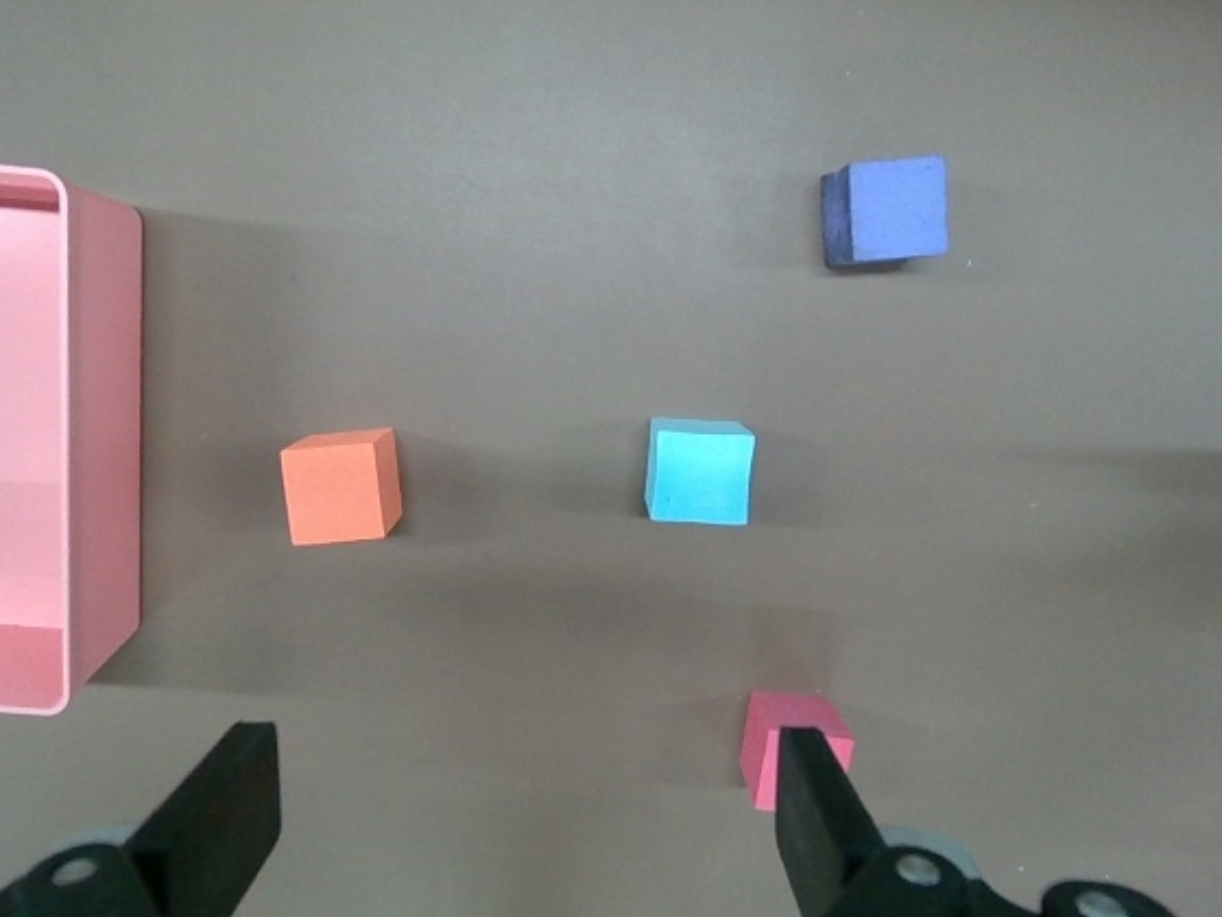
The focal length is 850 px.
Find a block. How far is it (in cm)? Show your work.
Pixel: (697, 459)
Endpoints: (649, 468), (749, 475)
Size in the image = sqrt((749 - 649)^2 + (475 - 468)^2) = 100 px
Physical size ≈ 6.3 cm
Depth = focal length * physical size / size in the image = 850 * 6.3 / 100 = 53.5 cm
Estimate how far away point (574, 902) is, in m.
0.641
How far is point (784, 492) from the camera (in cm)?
59.6
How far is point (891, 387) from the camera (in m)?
0.585
